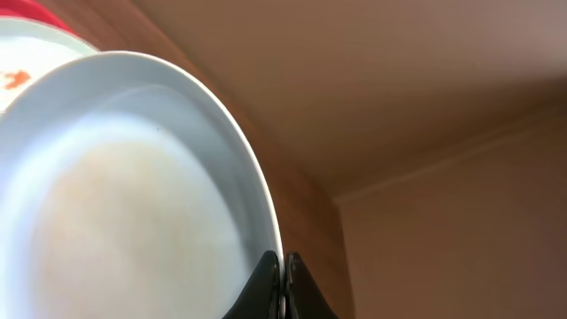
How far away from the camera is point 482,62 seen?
574mm

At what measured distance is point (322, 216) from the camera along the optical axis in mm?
764

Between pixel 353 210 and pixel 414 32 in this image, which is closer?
pixel 414 32

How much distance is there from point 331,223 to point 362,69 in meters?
0.423

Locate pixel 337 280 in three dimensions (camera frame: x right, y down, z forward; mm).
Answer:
(137, 293, 687)

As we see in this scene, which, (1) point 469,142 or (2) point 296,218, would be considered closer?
(2) point 296,218

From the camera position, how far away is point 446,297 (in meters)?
0.605

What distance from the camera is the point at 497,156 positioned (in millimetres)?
683

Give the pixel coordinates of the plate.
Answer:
[134,204]

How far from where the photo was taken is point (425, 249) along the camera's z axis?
0.675m

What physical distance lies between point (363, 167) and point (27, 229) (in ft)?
2.468

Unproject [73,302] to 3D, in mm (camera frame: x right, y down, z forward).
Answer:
(-89, 61, 121)

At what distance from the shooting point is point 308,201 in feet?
2.429

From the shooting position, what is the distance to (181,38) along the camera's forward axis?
0.533 metres

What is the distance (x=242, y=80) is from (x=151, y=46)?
0.183 m

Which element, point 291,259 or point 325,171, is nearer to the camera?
point 291,259

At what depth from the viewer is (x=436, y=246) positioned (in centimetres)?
66.5

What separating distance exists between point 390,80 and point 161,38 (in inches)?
17.92
